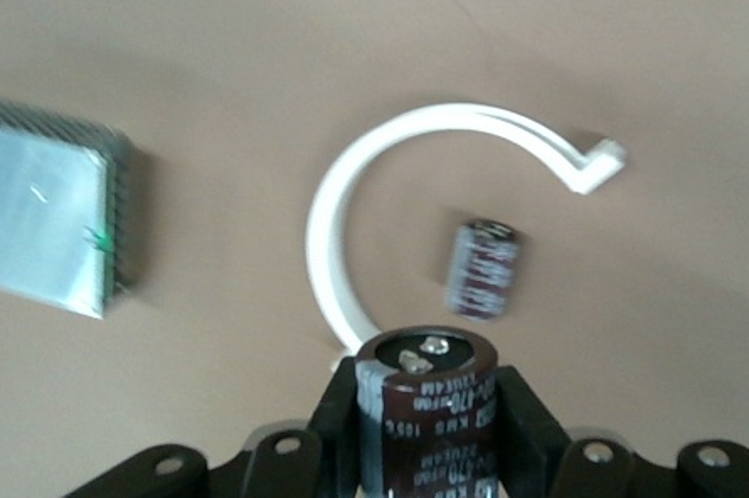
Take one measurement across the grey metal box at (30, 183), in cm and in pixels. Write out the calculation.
Physical span ≈ 10.4 cm
Opposite edges: (5, 290), (48, 113)
Apparent span = √((48 − 5)² + (290 − 113)²) = 182 px
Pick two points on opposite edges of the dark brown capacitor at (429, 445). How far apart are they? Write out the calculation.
Physical span ≈ 2.7 cm
Opposite edges: (361, 445), (494, 445)
Apparent span = 494 − 361 = 133 px
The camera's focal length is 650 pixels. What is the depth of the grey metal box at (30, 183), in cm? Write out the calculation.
Distance = focal length × physical span ÷ apparent span = 650 × 10.4 ÷ 182 = 37.1 cm
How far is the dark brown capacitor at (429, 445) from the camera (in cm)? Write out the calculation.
Distance = focal length × physical span ÷ apparent span = 650 × 2.7 ÷ 133 = 13.2 cm
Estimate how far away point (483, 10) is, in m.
0.325
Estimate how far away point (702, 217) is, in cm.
33.6
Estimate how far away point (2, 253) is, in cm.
36.4
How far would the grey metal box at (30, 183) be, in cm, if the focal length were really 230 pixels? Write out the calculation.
Distance = focal length × physical span ÷ apparent span = 230 × 10.4 ÷ 182 = 13.1 cm
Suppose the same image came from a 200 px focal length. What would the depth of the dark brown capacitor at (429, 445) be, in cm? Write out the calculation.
Distance = focal length × physical span ÷ apparent span = 200 × 2.7 ÷ 133 = 4.1 cm
